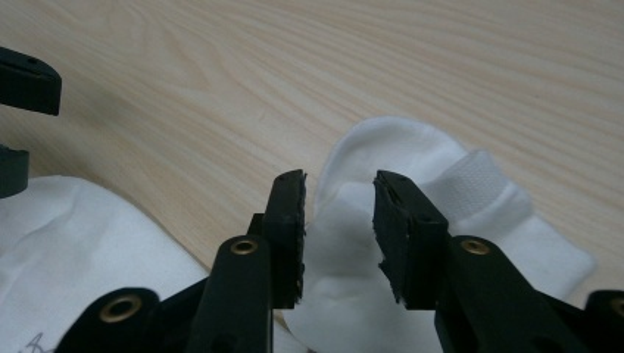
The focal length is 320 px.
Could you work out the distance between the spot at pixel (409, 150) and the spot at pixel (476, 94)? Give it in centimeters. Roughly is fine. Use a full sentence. The vector from the spot at pixel (409, 150) to the spot at pixel (476, 94) has a length of 7 cm.
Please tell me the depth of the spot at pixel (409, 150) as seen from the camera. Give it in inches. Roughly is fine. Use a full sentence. Measured from the camera, the spot at pixel (409, 150) is 5 in away.
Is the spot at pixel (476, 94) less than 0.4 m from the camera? Yep
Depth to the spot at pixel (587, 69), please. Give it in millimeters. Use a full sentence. In this image, the depth of the spot at pixel (587, 69) is roughly 169 mm.
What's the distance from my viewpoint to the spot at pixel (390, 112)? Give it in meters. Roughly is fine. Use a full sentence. In camera coordinates, the spot at pixel (390, 112) has a depth of 0.16 m.
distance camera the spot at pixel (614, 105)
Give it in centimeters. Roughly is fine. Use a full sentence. From the lens, the spot at pixel (614, 105) is about 16 cm away.
